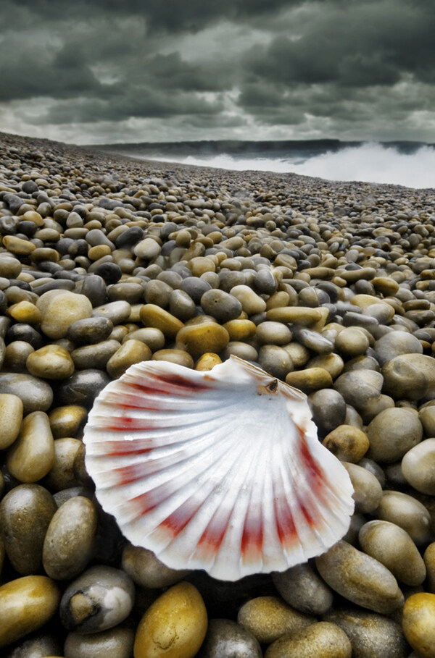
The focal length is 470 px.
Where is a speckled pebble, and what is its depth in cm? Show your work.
Pixel: (96, 600)
Opposite edges: (61, 622), (130, 578)
Apparent size = √((130 - 61)² + (622 - 578)²) = 82 px
True size ≈ 2.9 cm
Depth = focal length · true size / apparent size = 470 · 2.9 / 82 = 16.6 cm
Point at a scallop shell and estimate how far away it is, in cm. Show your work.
Pixel: (216, 467)
Opposite edges: (90, 413), (346, 526)
Apparent size = √((346 - 90)² + (526 - 413)²) = 280 px
True size ≈ 12.7 cm
Depth = focal length · true size / apparent size = 470 · 12.7 / 280 = 21.3 cm
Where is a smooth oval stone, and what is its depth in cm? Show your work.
Pixel: (359, 578)
Opposite edges: (323, 554), (400, 605)
Apparent size = √((400 - 323)² + (605 - 554)²) = 92 px
True size ≈ 3.5 cm
Depth = focal length · true size / apparent size = 470 · 3.5 / 92 = 17.9 cm
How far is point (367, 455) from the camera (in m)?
0.242
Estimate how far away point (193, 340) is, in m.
0.286
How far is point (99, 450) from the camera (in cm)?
21.1
